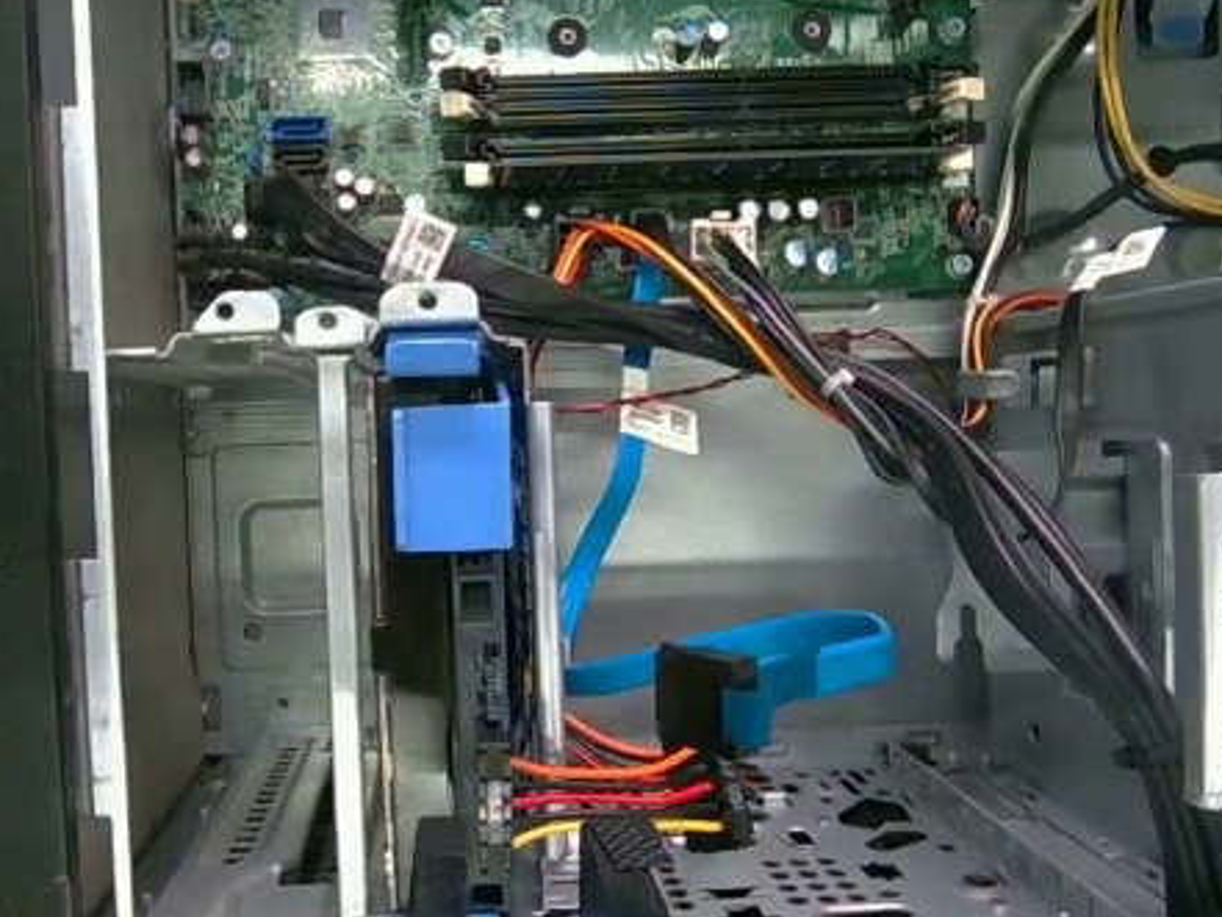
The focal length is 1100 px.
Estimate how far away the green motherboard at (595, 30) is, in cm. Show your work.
Physical size ~ 24.4 cm
Opposite edges: (175, 30), (971, 30)
Size in pixels = 971 - 175 = 796 px
Distance from the camera = focal length * physical size / size in pixels = 1100 * 24.4 / 796 = 33.7 cm
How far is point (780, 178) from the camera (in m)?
0.330
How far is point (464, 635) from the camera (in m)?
0.204
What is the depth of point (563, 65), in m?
0.336
